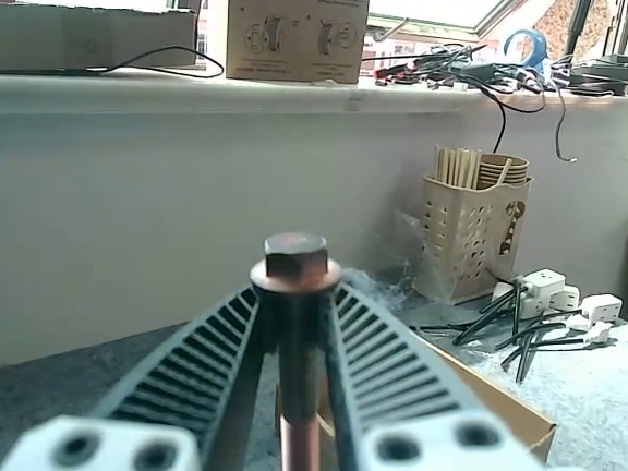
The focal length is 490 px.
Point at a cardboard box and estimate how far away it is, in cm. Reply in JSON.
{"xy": [15, 37], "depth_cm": 40.4}
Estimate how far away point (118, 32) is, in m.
0.45
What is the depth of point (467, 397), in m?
0.09
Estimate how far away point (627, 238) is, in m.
1.14
